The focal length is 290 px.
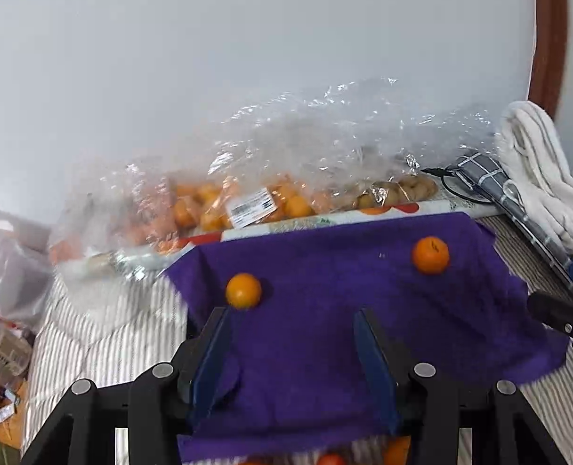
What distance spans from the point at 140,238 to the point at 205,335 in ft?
0.844

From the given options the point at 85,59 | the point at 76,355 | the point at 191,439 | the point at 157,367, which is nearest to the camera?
the point at 157,367

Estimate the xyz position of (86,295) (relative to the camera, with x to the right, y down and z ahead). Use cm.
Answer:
(-25.4, 7.9, 29.8)

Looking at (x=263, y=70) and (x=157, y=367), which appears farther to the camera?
(x=263, y=70)

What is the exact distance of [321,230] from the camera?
0.306 metres

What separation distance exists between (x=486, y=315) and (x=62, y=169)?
2.008ft

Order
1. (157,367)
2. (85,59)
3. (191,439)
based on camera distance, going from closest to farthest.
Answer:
(157,367) < (191,439) < (85,59)

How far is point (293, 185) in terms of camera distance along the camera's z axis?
1.184ft

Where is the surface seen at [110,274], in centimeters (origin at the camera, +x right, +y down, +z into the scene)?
(-21.4, 4.9, 30.3)

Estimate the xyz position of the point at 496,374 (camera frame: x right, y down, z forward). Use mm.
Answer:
(188, 127, 186)

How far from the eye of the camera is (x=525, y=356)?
7.40 inches

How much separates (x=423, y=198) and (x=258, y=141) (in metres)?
0.238

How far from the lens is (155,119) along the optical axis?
356 mm

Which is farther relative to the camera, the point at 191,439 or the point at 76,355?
the point at 76,355

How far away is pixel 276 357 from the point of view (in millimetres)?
232

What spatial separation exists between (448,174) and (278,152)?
26.5 centimetres

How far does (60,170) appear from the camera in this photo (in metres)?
0.361

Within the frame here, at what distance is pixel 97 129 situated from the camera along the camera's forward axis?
1.120 ft

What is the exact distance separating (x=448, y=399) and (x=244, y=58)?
0.400 meters

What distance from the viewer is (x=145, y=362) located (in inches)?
9.29

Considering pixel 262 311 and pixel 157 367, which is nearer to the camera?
pixel 157 367

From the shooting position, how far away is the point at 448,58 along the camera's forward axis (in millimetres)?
362

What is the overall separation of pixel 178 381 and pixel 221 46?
37.9cm
